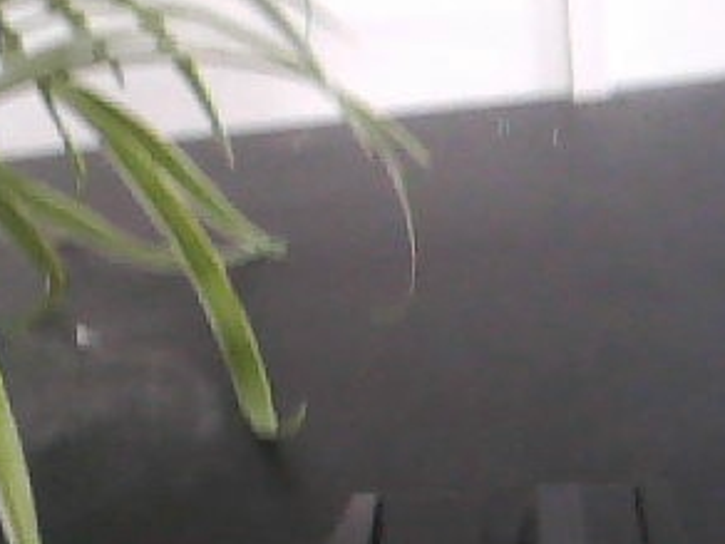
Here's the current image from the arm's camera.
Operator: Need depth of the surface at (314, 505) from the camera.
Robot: The estimated depth of the surface at (314, 505) from the camera is 430 millimeters.
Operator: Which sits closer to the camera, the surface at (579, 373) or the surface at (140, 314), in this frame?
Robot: Comparing the surface at (579, 373) and the surface at (140, 314), the smaller distance from the camera belongs to the surface at (579, 373).
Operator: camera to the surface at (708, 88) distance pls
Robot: The surface at (708, 88) lies at roughly 791 millimeters from the camera.
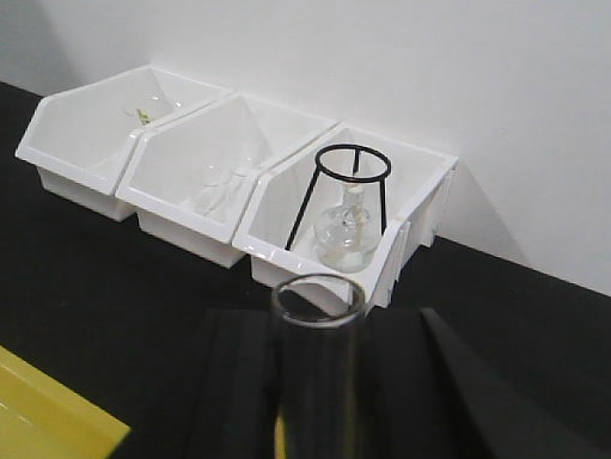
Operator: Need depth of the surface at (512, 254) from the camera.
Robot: The estimated depth of the surface at (512, 254) from the camera is 715 millimeters.
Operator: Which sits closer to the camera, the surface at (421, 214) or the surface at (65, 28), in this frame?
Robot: Comparing the surface at (421, 214) and the surface at (65, 28), the smaller distance from the camera belongs to the surface at (421, 214).
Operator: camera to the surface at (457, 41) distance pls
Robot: The surface at (457, 41) lies at roughly 630 millimeters from the camera.
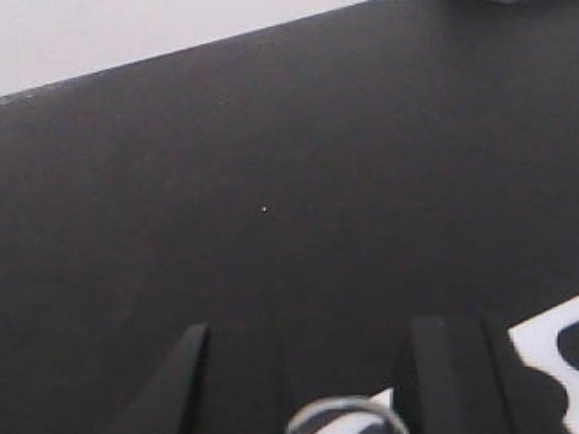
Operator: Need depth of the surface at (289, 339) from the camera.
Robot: The estimated depth of the surface at (289, 339) from the camera is 369 millimeters.
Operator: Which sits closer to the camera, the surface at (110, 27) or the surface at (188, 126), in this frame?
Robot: Comparing the surface at (110, 27) and the surface at (188, 126), the smaller distance from the camera belongs to the surface at (188, 126).
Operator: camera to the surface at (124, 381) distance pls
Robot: The surface at (124, 381) lies at roughly 359 millimeters from the camera.
